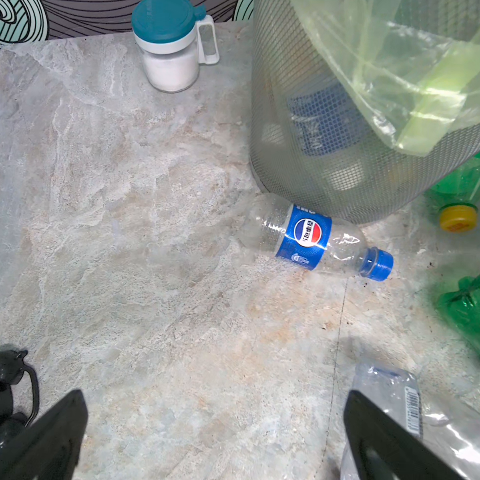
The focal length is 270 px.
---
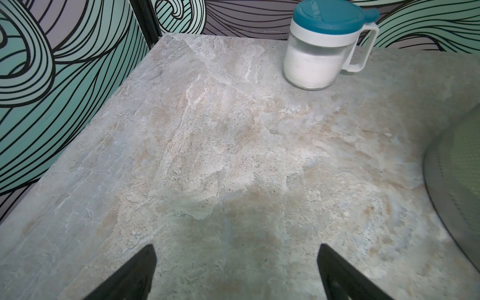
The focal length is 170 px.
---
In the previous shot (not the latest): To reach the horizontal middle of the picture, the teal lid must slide right.
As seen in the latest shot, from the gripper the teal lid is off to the right.
